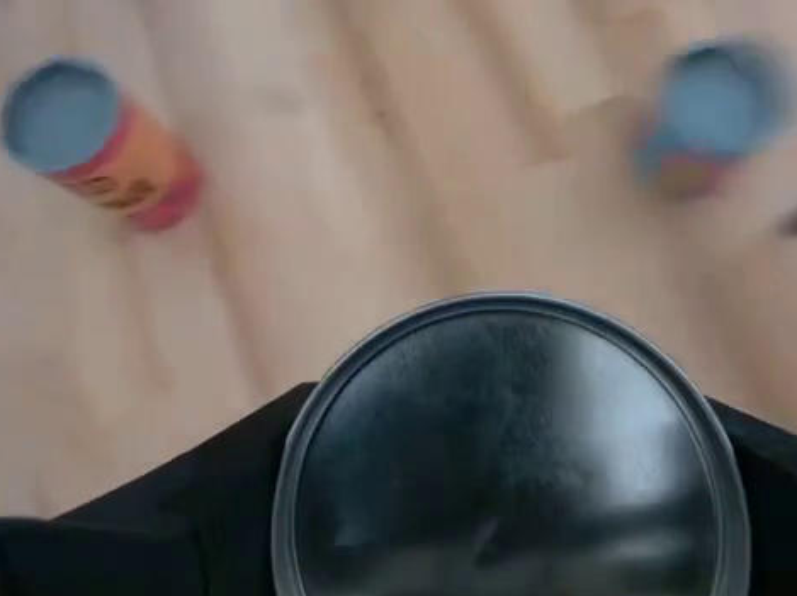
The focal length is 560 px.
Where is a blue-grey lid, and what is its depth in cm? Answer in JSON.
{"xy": [60, 111], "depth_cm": 27.4}
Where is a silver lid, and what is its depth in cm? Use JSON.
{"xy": [508, 477], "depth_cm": 9.0}
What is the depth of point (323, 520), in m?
0.09
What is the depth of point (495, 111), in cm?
34.6
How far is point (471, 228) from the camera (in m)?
0.33
